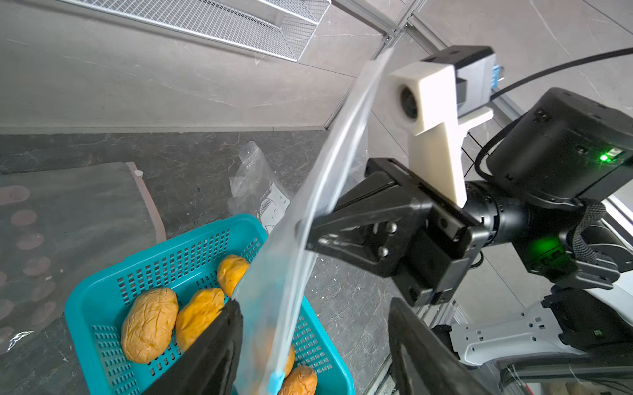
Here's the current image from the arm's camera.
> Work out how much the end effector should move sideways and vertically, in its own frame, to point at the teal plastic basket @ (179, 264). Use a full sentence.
The sideways and vertical offset from the gripper's axis to the teal plastic basket @ (179, 264) is 22.8 cm left and 18.4 cm down.
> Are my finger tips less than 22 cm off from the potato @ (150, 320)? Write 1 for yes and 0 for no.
0
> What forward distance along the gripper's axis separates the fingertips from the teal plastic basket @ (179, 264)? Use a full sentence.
The approach depth from the fingertips to the teal plastic basket @ (179, 264) is about 21.4 cm.
